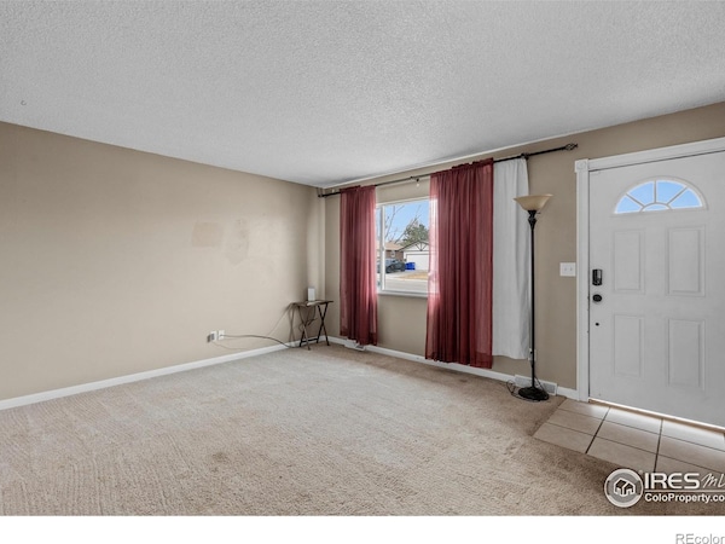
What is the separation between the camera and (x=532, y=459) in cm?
223

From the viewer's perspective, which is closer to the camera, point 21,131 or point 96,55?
point 96,55

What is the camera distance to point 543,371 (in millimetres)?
3456

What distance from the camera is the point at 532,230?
3.35 m

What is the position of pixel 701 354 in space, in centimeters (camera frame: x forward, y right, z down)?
(267, 259, 63)

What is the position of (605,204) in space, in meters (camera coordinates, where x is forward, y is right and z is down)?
(3.08, 2.15, -0.59)

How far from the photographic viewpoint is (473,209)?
3.85 m

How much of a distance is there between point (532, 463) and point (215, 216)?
414 cm

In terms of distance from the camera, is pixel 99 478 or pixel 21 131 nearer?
pixel 99 478

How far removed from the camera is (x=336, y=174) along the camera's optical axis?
16.0 feet

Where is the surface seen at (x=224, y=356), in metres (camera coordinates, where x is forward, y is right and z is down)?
(4.53, -1.77, 1.08)

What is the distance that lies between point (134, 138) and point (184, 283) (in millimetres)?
1619

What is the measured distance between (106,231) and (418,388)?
3542 millimetres

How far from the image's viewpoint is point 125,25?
1.83 m

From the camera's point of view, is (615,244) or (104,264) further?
(104,264)

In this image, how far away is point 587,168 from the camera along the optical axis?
10.4ft

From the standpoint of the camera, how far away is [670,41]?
1911 millimetres

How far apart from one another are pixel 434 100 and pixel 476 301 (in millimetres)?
2092

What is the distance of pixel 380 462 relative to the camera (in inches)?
87.5

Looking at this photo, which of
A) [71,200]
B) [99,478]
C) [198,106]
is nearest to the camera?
[99,478]

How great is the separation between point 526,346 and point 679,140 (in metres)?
2.13

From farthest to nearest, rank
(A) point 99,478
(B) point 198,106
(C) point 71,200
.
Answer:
(C) point 71,200 > (B) point 198,106 > (A) point 99,478

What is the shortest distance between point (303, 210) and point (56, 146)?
2.92m
